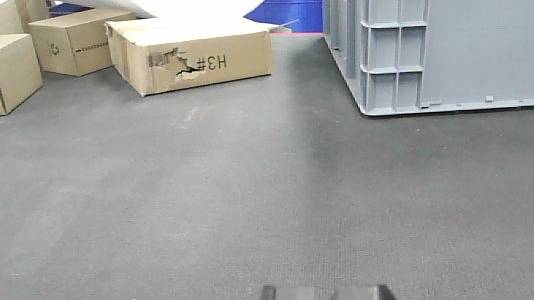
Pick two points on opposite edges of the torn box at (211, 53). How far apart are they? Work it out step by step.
Actual size: about 32.4 cm
Edges: (112, 59), (271, 50)
Apparent size = sqrt((271 - 112)^2 + (59 - 50)^2) = 159 px
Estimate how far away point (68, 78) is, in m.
0.98
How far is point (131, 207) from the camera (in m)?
0.55
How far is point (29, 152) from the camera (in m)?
0.69
